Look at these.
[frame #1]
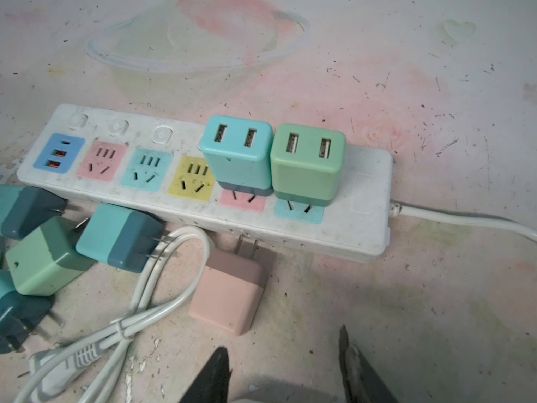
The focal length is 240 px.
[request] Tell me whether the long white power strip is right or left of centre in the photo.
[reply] Right.
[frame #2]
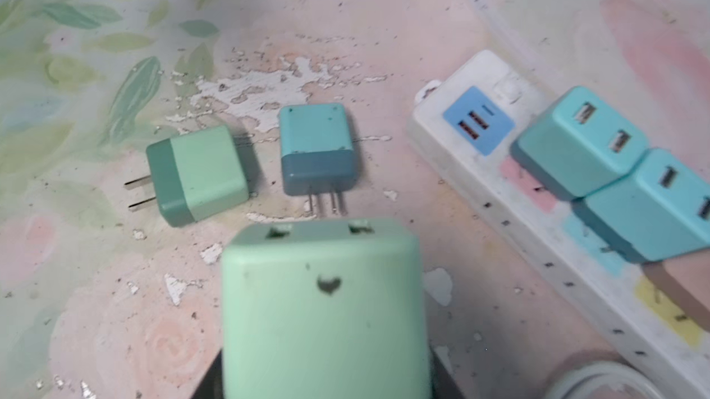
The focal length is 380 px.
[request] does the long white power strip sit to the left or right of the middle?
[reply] Right.
